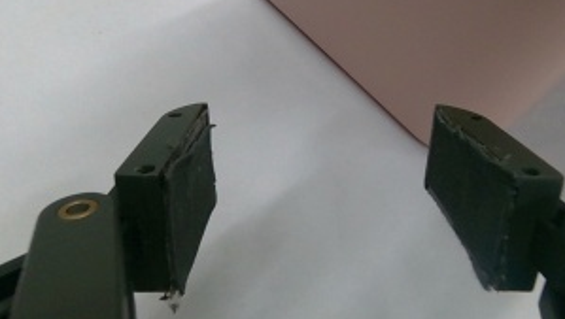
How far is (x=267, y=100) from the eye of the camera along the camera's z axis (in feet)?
0.559

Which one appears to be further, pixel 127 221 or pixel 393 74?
pixel 393 74

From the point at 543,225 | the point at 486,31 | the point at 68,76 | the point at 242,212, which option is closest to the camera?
the point at 543,225

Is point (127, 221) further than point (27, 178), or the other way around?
point (27, 178)

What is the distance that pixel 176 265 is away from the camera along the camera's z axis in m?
0.083

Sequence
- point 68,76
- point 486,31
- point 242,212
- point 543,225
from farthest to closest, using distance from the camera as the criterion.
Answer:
point 68,76 > point 242,212 > point 486,31 > point 543,225

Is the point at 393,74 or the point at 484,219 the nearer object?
the point at 484,219

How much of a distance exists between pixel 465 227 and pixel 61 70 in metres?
0.158

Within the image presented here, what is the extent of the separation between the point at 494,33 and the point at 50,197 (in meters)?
0.150

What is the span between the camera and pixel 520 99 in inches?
5.02

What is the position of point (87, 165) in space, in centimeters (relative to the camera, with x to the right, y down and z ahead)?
(-6.8, 0.2, 14.5)

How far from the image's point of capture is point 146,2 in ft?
0.631

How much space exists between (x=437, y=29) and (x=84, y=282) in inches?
4.93

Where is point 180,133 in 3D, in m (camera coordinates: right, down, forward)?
(-0.022, -0.006, 0.091)

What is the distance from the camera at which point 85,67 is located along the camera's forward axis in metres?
0.168

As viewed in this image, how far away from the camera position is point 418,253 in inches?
5.63

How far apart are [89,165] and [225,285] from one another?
0.210ft

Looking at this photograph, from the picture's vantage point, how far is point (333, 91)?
178 millimetres

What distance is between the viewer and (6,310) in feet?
0.217

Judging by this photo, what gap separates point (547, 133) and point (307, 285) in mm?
133

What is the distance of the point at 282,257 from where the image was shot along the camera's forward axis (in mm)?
137

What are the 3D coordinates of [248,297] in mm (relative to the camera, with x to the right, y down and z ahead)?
(-10, 42, 129)
